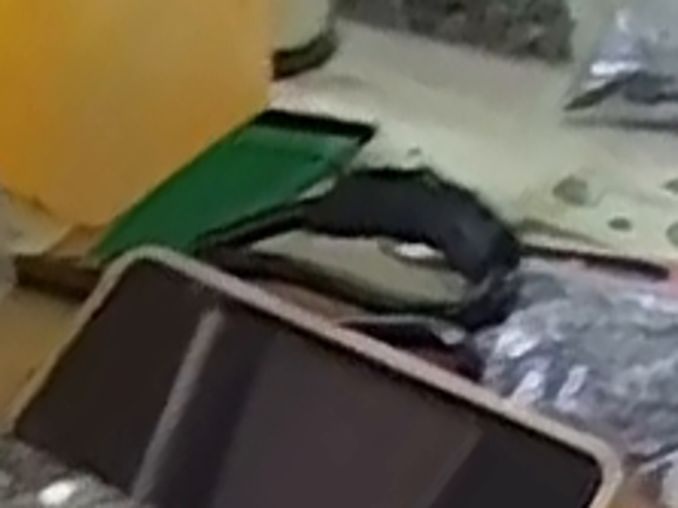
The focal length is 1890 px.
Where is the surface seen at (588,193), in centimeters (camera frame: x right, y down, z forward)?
(8.5, -2.1, 65.1)

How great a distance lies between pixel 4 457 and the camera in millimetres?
517

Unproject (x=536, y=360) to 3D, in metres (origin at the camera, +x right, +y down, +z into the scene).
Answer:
(0.057, 0.031, 0.549)

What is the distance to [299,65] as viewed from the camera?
73.5 cm

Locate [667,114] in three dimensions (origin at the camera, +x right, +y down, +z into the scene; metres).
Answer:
(0.127, -0.054, 0.740)

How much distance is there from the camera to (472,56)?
0.785 meters

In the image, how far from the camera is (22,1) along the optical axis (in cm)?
59.2

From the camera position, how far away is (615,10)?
0.811m

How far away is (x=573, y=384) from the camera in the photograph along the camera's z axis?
539 millimetres

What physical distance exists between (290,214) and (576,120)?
195 millimetres

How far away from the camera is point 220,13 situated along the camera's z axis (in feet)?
2.161

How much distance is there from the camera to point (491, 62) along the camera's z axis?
78.2 cm

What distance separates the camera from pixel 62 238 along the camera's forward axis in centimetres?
62.5
